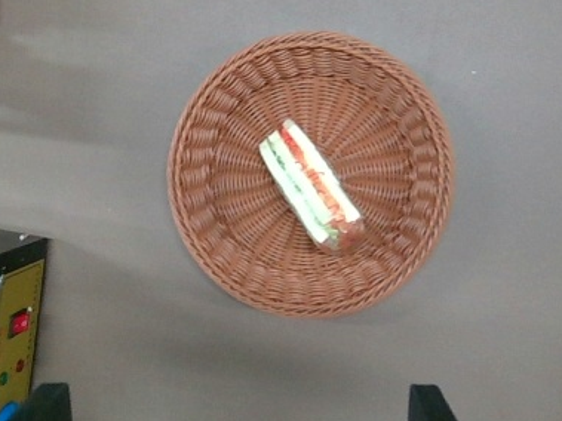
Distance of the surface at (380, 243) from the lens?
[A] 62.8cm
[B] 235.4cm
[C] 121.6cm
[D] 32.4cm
[A] 62.8cm
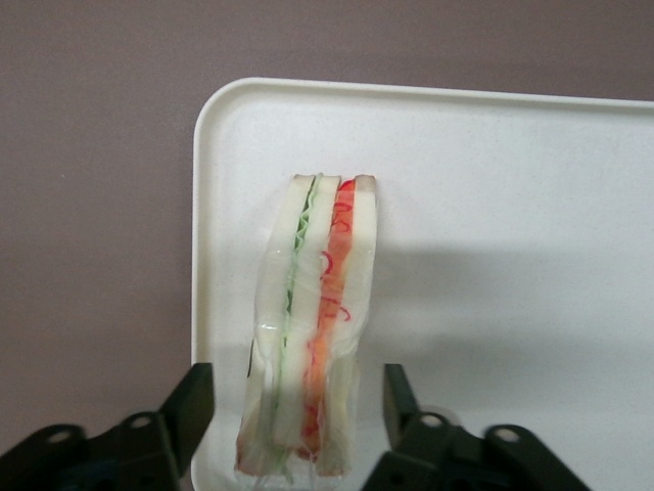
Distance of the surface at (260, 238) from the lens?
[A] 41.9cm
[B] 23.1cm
[B] 23.1cm
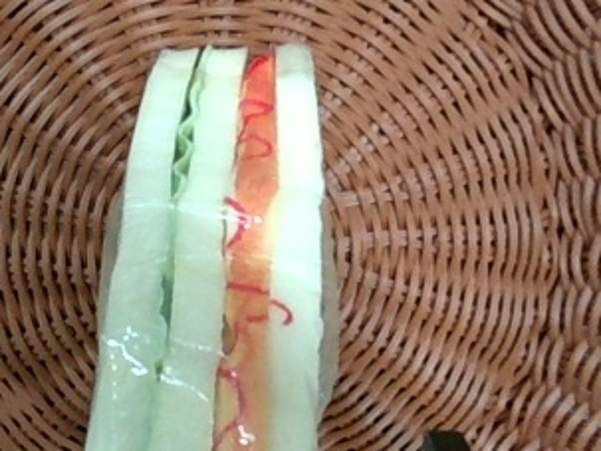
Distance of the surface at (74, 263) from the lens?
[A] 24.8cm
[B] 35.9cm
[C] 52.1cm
[A] 24.8cm
